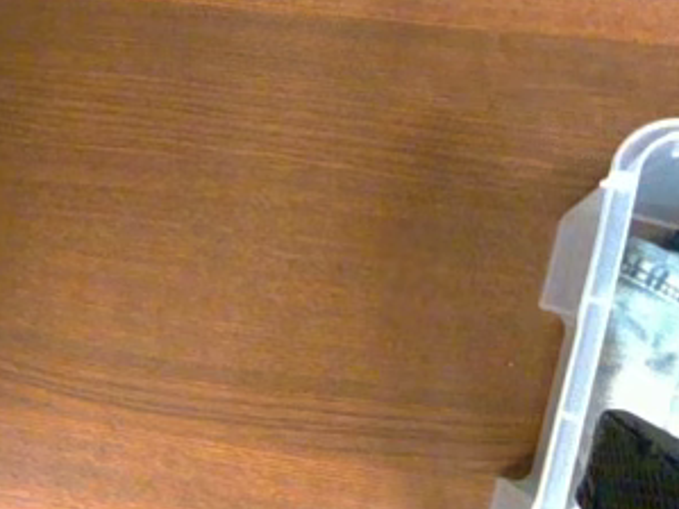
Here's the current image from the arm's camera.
- Find the depth of the surface at (214, 203). Round it.
- ~0.47 m.
- Along the viewing direction, how far away is the surface at (42, 60)? Round it.
- ~0.47 m.
- Need depth of the surface at (407, 362) from the camera. Round it.
- ~0.47 m.
- How far into the scene is the surface at (636, 80), counting from the camera? Round it.
- ~0.48 m.
- distance from the surface at (407, 362) to the surface at (214, 203)? Round it.
- ~0.16 m.
